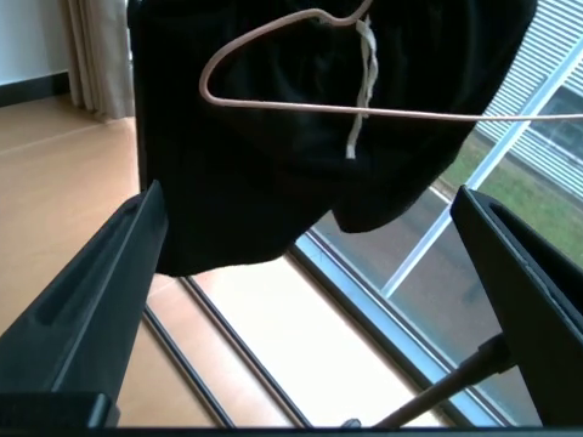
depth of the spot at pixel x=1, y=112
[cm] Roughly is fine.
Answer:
From where the picture was taken, the spot at pixel x=1, y=112 is about 147 centimeters away.
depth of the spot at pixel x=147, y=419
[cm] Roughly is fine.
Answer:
From where the picture was taken, the spot at pixel x=147, y=419 is about 94 centimeters away.
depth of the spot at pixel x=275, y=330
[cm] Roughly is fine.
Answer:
From where the picture was taken, the spot at pixel x=275, y=330 is about 115 centimeters away.
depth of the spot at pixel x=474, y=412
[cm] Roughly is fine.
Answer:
From where the picture was taken, the spot at pixel x=474, y=412 is about 112 centimeters away.
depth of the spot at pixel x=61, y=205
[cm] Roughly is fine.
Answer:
From where the picture was taken, the spot at pixel x=61, y=205 is about 125 centimeters away.
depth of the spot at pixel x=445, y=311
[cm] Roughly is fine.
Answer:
From where the picture was taken, the spot at pixel x=445, y=311 is about 123 centimeters away.
